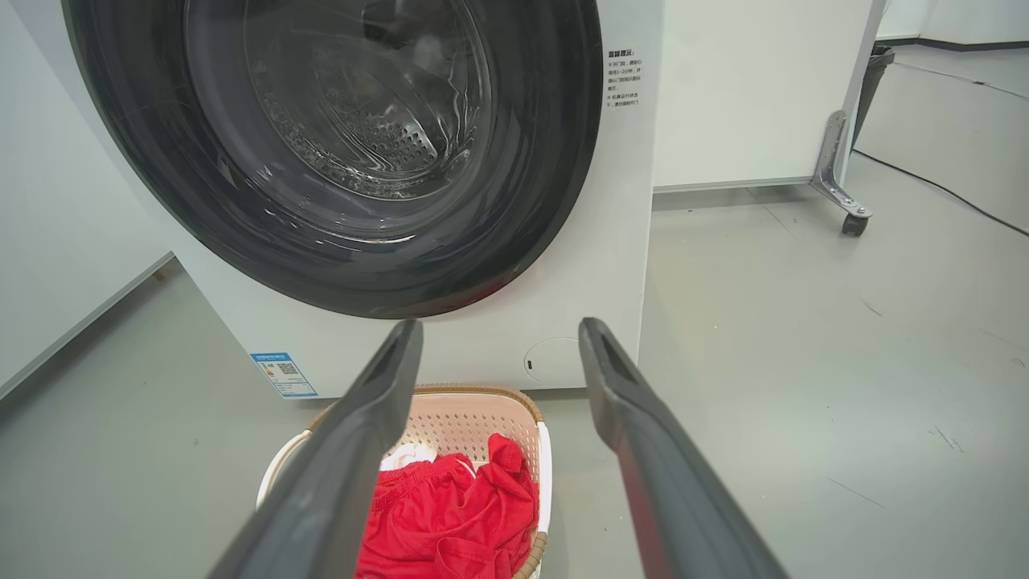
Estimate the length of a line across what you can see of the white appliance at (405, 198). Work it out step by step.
True size ≈ 62.5 cm
Edge pixels: (144, 198), (650, 198)
Apparent size = 650 − 144 = 506 px
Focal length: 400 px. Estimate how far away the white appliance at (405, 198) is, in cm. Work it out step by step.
Depth = focal length × true size / apparent size = 400 × 62.5 / 506 = 49.4 cm
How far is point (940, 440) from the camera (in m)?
0.510
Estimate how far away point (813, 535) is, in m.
0.447
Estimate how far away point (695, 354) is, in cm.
70.1
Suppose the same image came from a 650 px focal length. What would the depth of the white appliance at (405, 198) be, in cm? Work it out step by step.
Depth = focal length × true size / apparent size = 650 × 62.5 / 506 = 80.3 cm
